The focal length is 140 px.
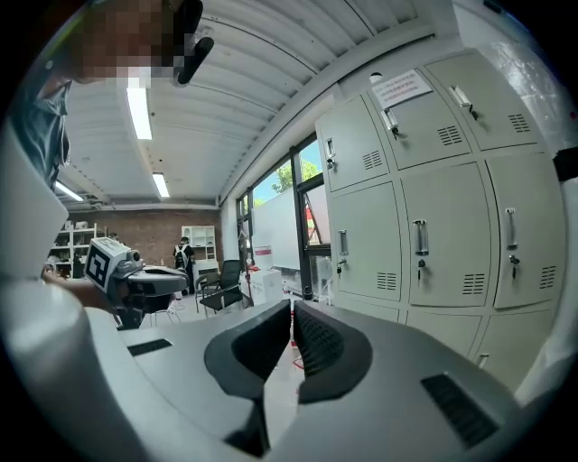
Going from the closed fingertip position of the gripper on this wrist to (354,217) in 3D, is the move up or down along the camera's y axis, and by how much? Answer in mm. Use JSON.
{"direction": "up", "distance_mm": 119}

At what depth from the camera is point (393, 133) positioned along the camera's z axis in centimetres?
37.9

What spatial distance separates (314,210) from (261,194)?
5.649ft

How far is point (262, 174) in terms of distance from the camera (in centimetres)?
291.5

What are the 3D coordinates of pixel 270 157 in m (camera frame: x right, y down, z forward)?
(-0.360, -1.363, 2.281)

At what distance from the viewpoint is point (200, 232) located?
14.246 feet

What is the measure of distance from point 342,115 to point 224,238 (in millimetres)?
4848

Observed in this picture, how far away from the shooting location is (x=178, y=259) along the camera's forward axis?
3242 mm

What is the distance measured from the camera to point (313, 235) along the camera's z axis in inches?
76.29

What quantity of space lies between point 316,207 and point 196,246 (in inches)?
173.32

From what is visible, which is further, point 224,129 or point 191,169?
point 191,169

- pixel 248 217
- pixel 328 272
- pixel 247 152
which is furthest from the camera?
pixel 248 217

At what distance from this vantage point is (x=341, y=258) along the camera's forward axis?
606 millimetres

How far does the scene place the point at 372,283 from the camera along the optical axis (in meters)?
0.492

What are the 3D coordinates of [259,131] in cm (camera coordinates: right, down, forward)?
(-52.6, -173.8, 199.8)

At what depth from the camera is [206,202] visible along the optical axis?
4561mm

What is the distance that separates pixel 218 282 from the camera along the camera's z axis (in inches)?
87.71

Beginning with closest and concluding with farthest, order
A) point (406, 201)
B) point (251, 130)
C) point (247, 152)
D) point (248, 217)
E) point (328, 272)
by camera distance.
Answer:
point (406, 201) → point (328, 272) → point (251, 130) → point (247, 152) → point (248, 217)

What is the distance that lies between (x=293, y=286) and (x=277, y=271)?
71.7cm

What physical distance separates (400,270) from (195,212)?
18.390 feet

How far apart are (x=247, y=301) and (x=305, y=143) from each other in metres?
3.365

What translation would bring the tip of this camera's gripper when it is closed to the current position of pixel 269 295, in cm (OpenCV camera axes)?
(-25.8, 75.4, 153.4)

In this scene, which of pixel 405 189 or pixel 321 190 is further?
pixel 321 190

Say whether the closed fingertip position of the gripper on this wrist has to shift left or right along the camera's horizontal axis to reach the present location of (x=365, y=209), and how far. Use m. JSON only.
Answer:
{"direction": "right", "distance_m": 0.314}

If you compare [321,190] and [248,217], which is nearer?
[321,190]

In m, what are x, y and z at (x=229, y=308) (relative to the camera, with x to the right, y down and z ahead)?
(-1.284, 1.611, 2.544)

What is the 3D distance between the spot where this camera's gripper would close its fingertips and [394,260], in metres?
0.511
